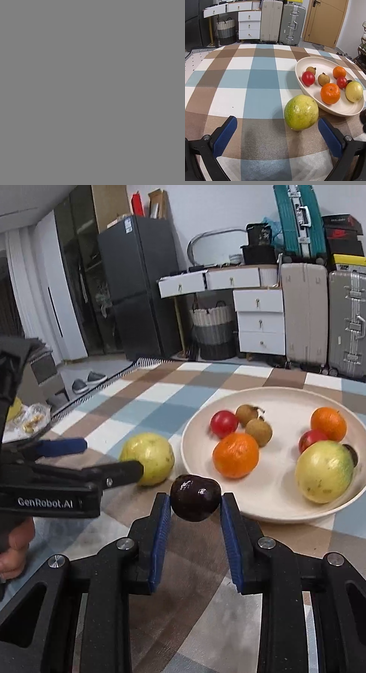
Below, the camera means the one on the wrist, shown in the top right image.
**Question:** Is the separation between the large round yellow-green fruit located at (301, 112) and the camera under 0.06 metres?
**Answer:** No.

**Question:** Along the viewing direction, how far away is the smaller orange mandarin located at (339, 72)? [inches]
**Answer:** 8 inches.

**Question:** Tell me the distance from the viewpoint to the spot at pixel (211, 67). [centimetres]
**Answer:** 22 centimetres.

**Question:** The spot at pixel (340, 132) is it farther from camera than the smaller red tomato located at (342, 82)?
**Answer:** No.

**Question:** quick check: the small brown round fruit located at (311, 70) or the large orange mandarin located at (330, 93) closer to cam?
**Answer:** The large orange mandarin.

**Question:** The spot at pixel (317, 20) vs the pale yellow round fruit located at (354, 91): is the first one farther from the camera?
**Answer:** Yes.

